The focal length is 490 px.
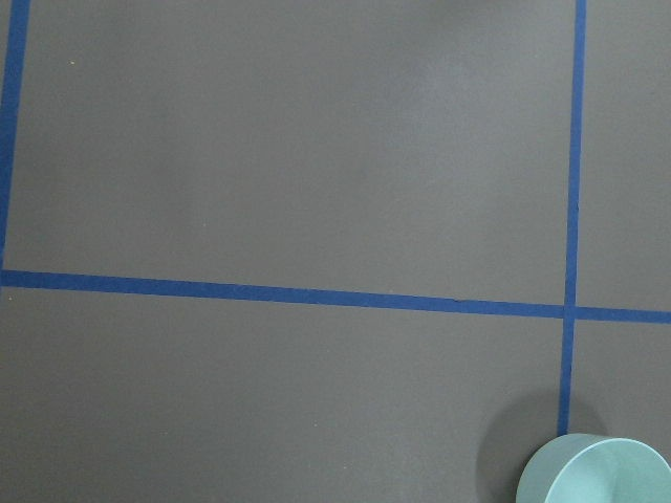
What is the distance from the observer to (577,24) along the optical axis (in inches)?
15.17

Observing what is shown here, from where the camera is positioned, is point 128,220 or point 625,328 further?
point 625,328

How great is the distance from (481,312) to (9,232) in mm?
318

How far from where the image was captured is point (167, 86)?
314 millimetres

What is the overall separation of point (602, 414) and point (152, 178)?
381 mm

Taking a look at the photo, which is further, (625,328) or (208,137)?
(625,328)

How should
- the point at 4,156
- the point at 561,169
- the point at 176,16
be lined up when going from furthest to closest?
the point at 561,169, the point at 176,16, the point at 4,156

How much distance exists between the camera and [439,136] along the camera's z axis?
0.357 metres

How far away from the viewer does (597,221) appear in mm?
387

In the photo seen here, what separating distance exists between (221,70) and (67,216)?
13.5 centimetres

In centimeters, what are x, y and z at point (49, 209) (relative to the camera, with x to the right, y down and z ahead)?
(-17.5, -2.7, 29.7)

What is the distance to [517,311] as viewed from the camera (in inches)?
14.57

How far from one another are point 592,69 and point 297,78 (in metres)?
0.240

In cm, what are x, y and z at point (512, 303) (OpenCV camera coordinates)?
(13.4, 3.8, 36.9)

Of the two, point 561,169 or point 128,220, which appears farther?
point 561,169

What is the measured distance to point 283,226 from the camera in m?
0.330

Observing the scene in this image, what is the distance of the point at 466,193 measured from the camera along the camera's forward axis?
1.185 feet

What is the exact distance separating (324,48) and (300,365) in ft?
0.719

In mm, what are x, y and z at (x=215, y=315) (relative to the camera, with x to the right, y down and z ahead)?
(-79, 41, 319)

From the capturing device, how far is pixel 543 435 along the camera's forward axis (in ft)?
1.226

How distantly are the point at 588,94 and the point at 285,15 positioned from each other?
24.5cm

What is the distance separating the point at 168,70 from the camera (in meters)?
0.314

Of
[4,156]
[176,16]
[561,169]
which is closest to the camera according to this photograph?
[4,156]
